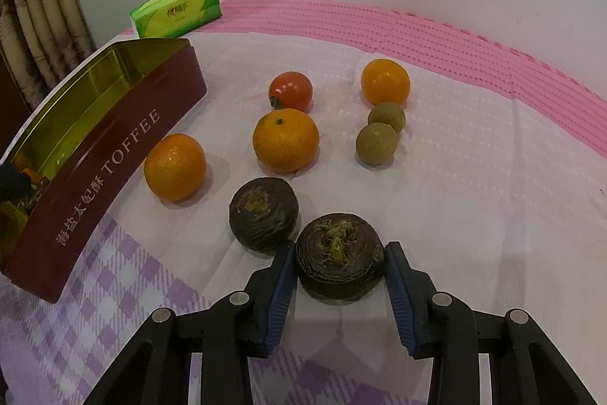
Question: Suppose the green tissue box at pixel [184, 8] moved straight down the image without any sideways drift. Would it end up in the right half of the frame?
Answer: no

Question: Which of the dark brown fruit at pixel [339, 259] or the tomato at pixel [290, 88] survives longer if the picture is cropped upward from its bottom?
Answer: the tomato

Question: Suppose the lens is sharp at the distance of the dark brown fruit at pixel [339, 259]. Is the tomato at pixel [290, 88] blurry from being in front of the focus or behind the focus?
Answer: behind the focus

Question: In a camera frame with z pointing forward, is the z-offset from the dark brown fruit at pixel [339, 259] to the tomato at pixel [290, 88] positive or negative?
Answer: positive

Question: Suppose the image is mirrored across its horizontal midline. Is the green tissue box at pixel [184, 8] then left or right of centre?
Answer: left

